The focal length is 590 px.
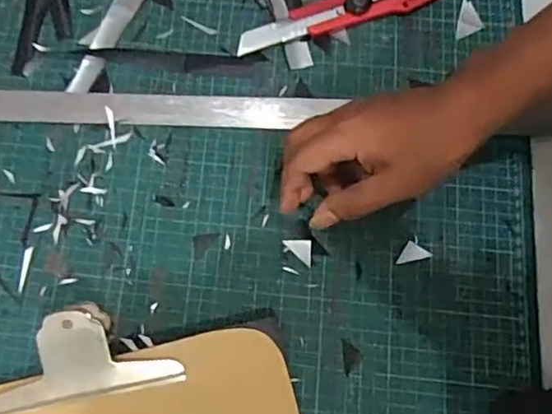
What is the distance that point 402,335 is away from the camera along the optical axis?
0.447 meters

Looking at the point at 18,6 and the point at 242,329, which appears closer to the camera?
the point at 242,329

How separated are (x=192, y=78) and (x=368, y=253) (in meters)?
0.204

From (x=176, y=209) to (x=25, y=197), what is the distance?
0.121 m

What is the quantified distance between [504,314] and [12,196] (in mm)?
388

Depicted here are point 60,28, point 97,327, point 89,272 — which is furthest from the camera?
point 60,28

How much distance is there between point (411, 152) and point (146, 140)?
0.689 ft

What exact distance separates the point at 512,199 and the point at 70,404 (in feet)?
1.210

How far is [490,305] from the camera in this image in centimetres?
45.8

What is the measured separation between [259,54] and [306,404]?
0.284 m

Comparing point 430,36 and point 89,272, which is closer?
point 89,272

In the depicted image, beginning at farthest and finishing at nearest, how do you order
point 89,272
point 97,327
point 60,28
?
point 60,28
point 89,272
point 97,327

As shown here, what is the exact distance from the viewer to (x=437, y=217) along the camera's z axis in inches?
18.71

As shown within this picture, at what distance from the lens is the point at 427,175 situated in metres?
0.393

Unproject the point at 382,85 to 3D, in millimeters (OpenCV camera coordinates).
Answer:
(88, -102, 506)

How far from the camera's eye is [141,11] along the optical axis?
1.661 ft

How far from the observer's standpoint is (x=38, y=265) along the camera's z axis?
439 mm

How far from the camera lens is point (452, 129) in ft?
1.250

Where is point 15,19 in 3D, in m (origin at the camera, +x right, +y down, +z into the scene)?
(-0.229, -0.165, 0.499)

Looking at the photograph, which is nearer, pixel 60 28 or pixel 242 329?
pixel 242 329

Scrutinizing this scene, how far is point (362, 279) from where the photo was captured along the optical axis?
0.458m

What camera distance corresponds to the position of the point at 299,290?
1.478 feet

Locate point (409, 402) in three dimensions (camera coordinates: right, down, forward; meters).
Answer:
(0.095, 0.140, 0.435)
